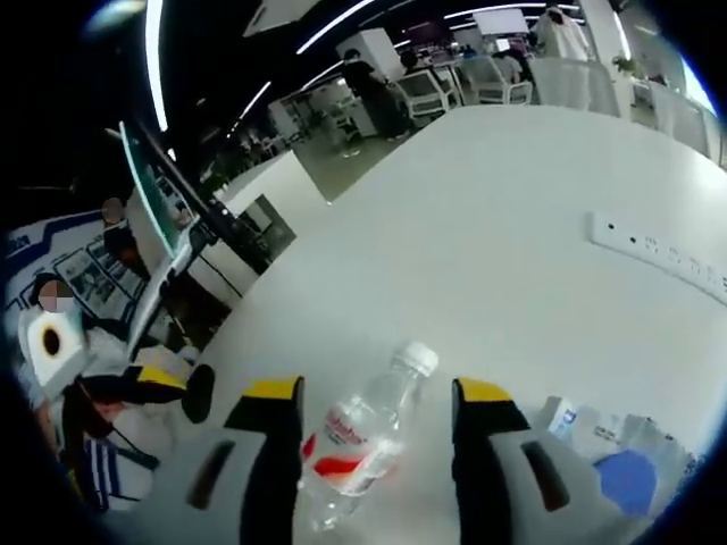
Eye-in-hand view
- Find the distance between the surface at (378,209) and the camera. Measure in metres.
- 0.38 m
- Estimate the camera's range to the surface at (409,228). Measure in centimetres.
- 31 cm
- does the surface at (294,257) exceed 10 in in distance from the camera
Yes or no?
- yes
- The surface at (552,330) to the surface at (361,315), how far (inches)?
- 7 in
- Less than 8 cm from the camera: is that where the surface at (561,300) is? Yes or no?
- no
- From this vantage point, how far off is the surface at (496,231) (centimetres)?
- 24 cm
